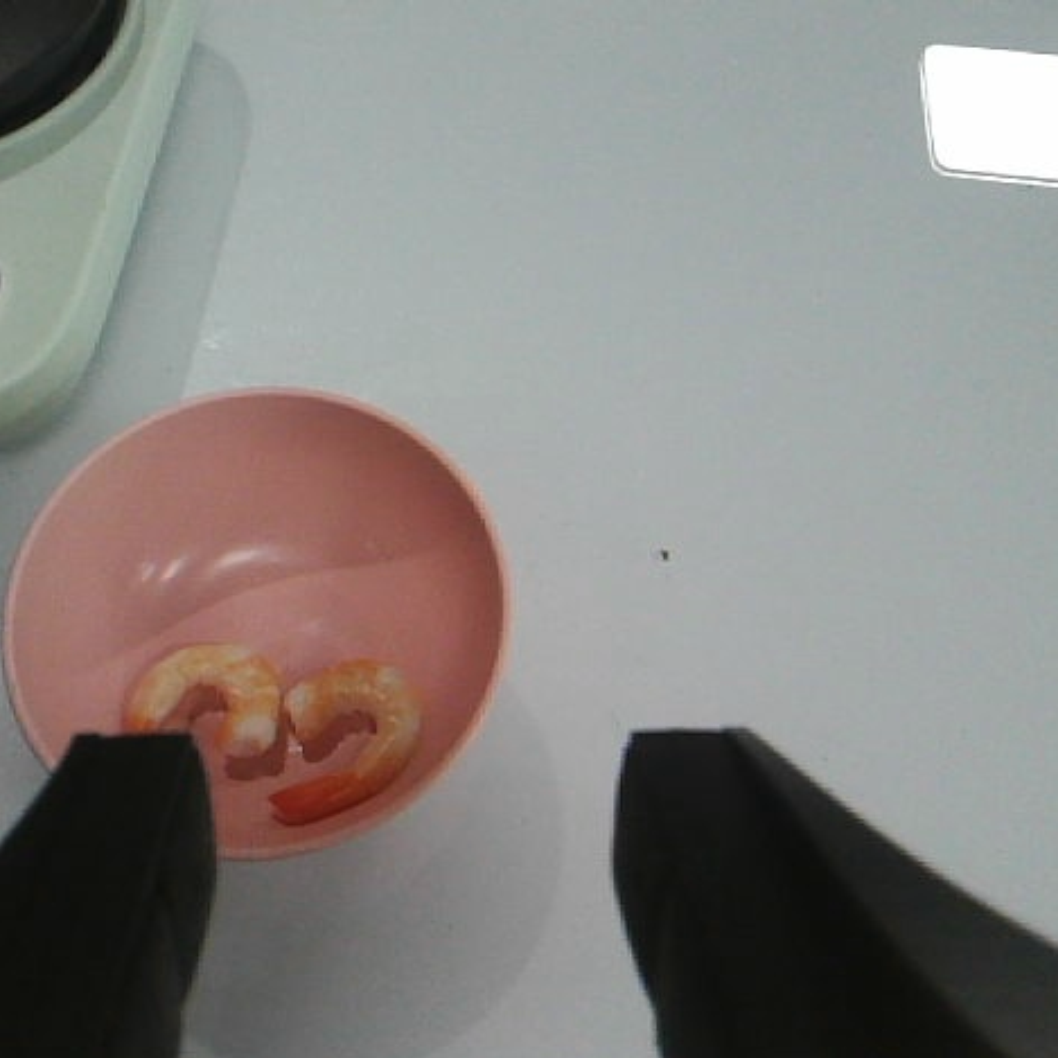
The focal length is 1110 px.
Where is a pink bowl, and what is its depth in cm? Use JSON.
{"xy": [287, 524], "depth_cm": 35.3}
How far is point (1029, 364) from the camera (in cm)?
40.4
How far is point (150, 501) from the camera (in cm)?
33.3
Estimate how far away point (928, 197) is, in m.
0.440
